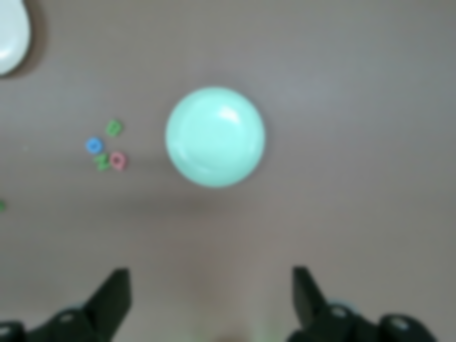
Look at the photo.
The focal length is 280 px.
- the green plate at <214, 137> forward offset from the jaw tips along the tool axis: 42.5 cm.
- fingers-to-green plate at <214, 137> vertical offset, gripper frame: Up: 8.4 cm.
